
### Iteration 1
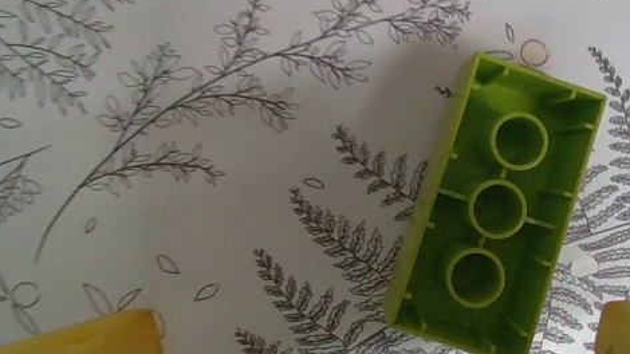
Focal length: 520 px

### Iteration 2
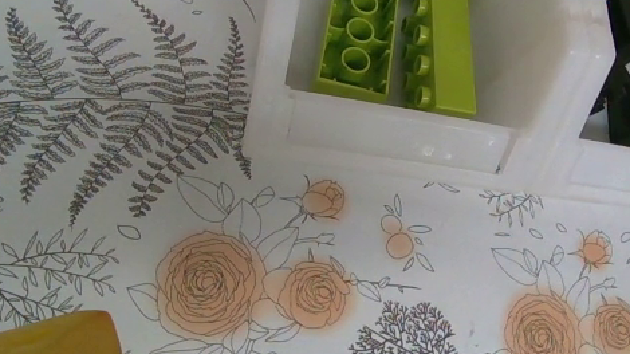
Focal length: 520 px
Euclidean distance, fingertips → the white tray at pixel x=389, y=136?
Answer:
The gap is 11.4 cm.
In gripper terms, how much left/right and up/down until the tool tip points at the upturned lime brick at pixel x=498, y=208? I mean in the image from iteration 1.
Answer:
Jog 2.9 cm right and 0.2 cm up.
